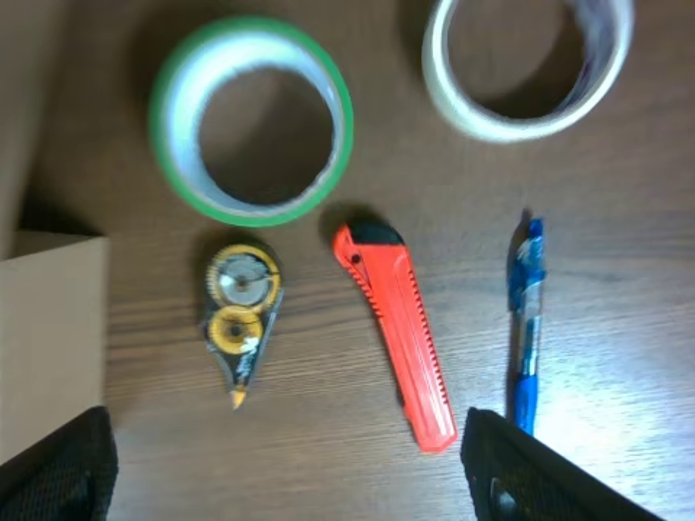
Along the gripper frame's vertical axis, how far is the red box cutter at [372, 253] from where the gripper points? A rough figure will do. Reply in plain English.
The up/down move of the end effector in its own frame that lines it up with the red box cutter at [372, 253] is 30 millimetres down.
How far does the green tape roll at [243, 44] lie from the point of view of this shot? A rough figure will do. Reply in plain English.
The green tape roll at [243, 44] has a depth from the camera of 213 millimetres.
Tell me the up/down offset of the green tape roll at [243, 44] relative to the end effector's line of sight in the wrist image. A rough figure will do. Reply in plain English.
In the eye-in-hand camera, the up/down gap between the gripper's aim and the green tape roll at [243, 44] is 72 millimetres up.
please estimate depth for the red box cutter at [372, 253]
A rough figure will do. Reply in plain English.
The distance between the lens and the red box cutter is 250 millimetres.
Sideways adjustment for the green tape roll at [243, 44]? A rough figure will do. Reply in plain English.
To be in line with the green tape roll at [243, 44], the fingertips should slide 23 millimetres left.
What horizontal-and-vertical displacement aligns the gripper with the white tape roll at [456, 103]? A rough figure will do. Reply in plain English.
Aiming the tool tip at the white tape roll at [456, 103] without moving forward requires 78 millimetres right and 46 millimetres up.
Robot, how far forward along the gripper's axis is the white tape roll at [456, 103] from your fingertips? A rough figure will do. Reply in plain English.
The along-axis distance from the fingertips to the white tape roll at [456, 103] works out to 166 millimetres.
